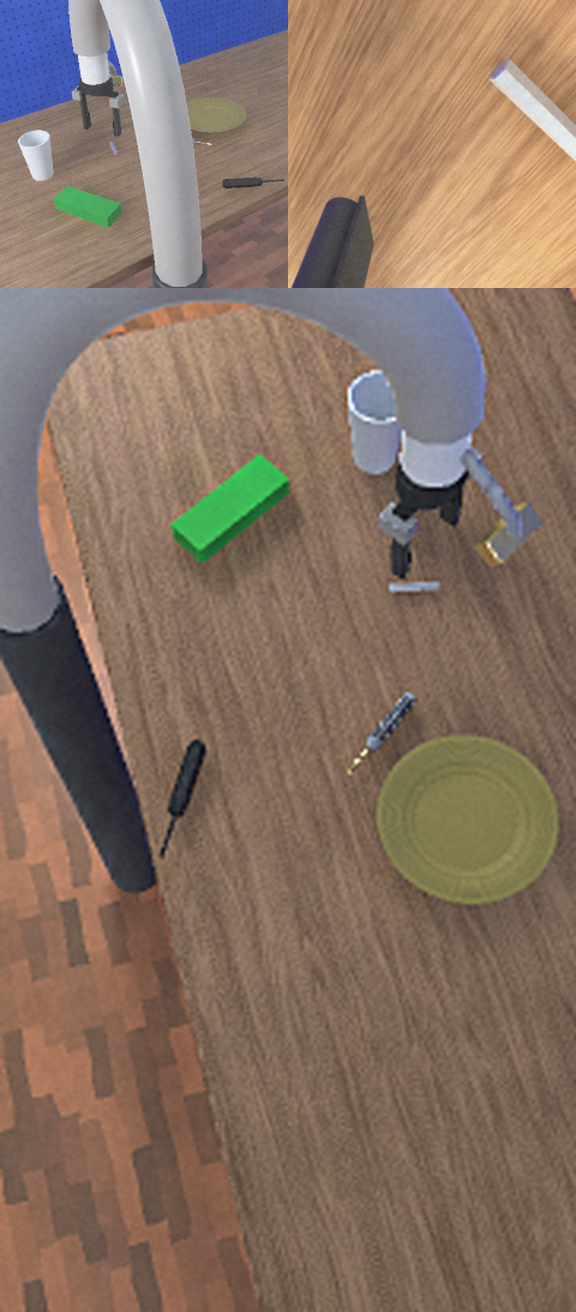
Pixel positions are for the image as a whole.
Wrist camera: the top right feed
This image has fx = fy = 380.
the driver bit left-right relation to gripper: right
